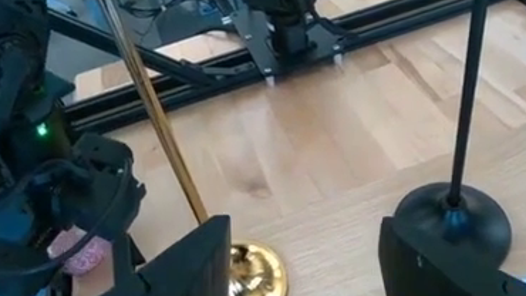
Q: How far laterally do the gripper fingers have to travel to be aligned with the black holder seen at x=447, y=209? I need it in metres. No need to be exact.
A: About 0.09 metres to the right.
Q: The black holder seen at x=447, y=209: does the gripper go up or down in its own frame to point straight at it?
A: Shift down.
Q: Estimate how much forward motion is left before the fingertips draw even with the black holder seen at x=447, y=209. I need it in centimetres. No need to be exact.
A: Looks like 15 centimetres.
